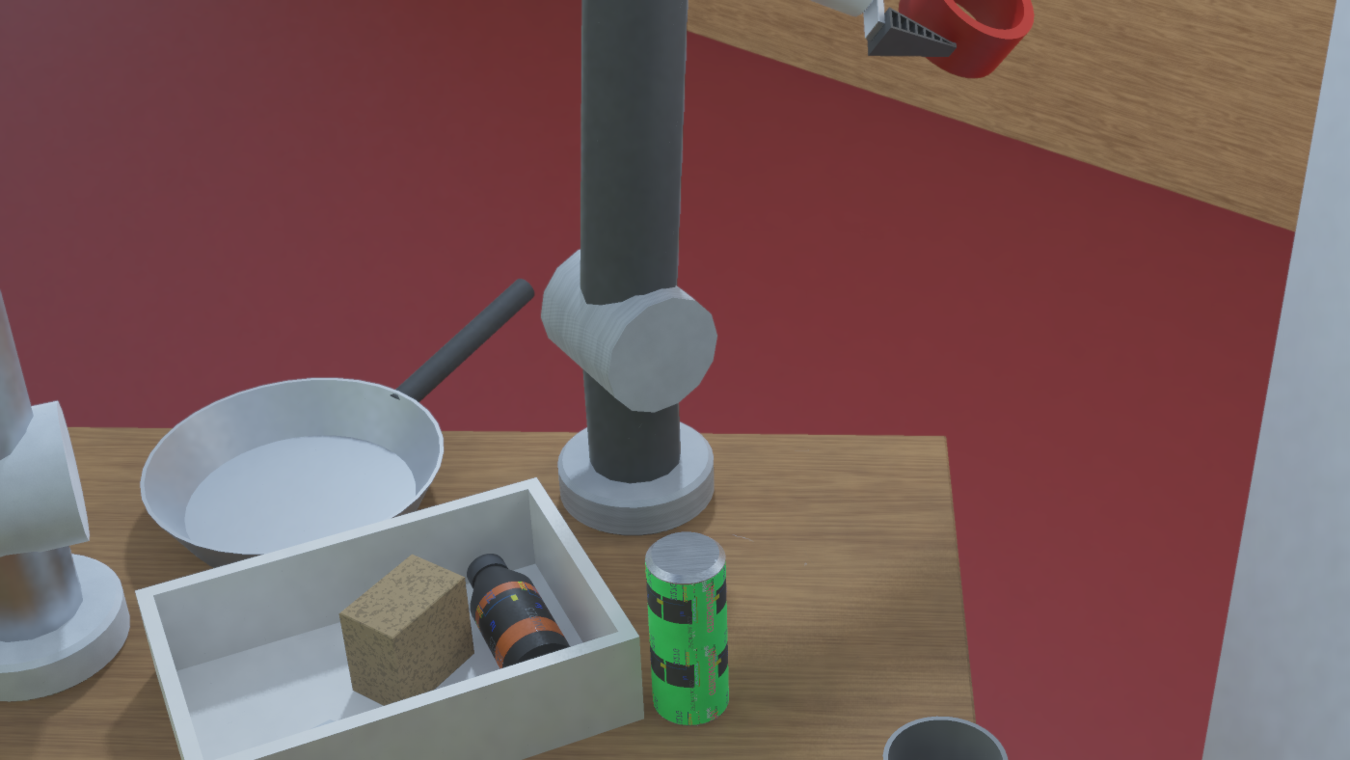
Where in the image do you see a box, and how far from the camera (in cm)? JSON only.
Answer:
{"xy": [407, 632], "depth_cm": 121.6}

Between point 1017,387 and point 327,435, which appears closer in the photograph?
point 327,435

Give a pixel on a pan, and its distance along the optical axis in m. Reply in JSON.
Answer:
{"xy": [306, 455], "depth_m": 1.509}

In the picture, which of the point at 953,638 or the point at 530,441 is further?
the point at 530,441

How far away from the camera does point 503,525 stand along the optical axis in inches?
53.06

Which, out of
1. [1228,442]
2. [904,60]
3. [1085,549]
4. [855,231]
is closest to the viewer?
[1085,549]

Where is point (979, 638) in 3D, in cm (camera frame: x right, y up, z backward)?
(44.1, -37.5, -259.2)

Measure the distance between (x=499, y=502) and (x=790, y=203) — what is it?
97.33 inches

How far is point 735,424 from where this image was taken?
306.7 centimetres

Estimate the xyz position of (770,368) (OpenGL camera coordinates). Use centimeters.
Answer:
(17.2, 2.0, -321.0)

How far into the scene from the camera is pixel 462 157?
3.972 meters

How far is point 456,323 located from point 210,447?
6.197 feet

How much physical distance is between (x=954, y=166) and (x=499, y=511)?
2679 millimetres

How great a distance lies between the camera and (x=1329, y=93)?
1.308 metres

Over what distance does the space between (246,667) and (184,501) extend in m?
0.217

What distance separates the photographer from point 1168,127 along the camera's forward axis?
366.7 centimetres

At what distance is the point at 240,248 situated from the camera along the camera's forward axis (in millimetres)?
3655

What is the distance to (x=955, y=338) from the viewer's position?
327.6 cm

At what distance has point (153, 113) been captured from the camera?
4.227m
